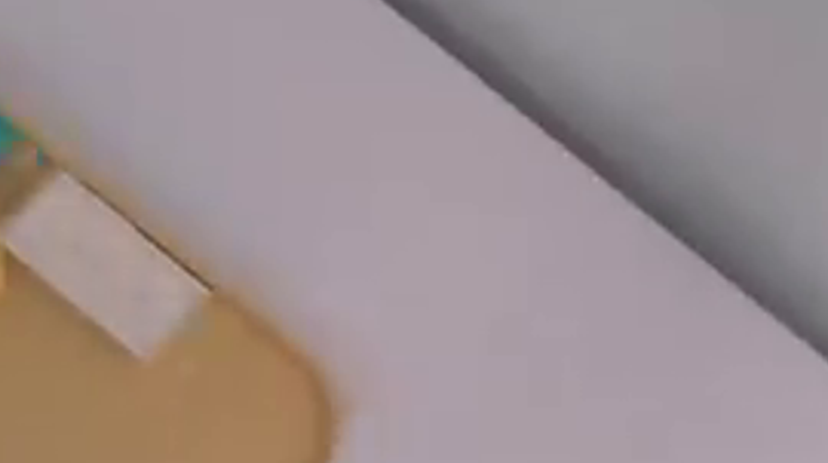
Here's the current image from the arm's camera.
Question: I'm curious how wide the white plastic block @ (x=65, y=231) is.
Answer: 3.2cm

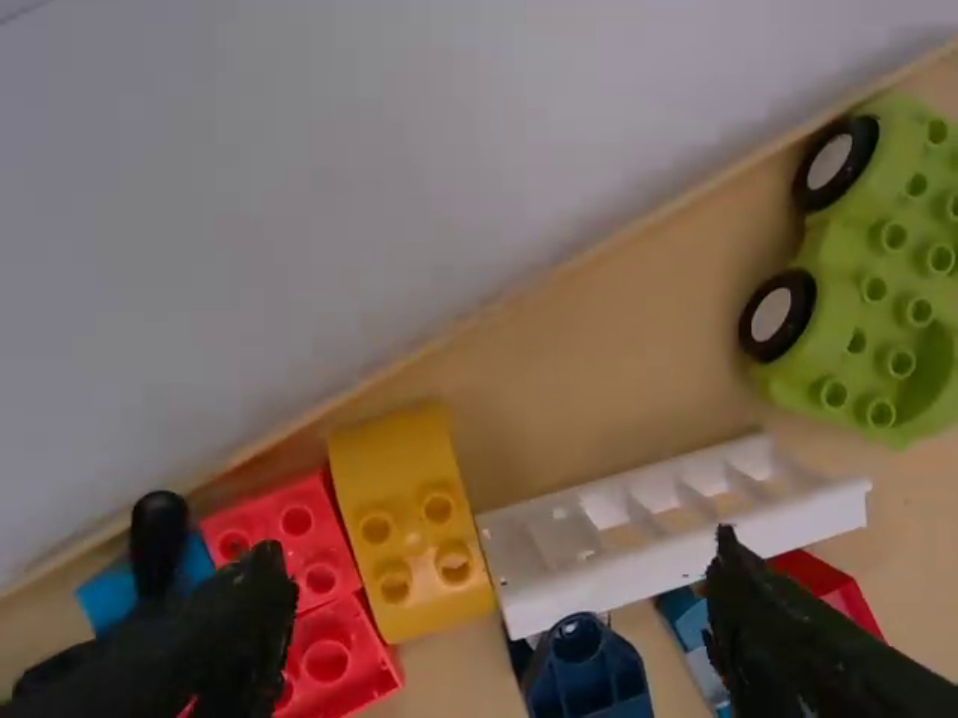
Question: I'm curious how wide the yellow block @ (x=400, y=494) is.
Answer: 3.1cm

